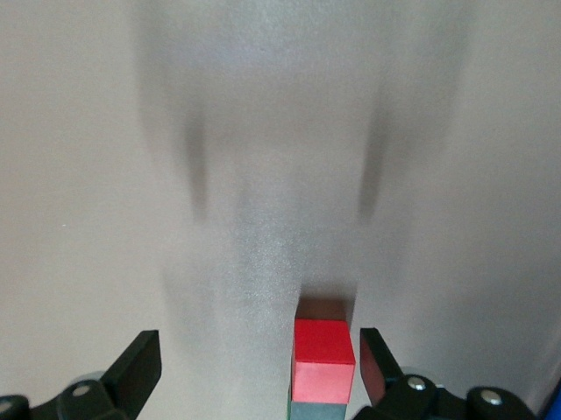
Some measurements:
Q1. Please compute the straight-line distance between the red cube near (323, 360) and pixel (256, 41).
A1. 175 mm

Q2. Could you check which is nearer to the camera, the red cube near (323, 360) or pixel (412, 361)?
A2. the red cube near (323, 360)

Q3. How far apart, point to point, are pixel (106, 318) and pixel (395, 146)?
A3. 219 mm

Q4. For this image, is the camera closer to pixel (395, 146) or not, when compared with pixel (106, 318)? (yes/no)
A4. yes

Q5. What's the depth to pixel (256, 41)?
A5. 162 mm

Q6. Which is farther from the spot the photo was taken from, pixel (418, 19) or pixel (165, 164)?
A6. pixel (165, 164)

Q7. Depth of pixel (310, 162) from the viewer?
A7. 185 mm

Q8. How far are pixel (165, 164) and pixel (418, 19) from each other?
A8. 147 mm

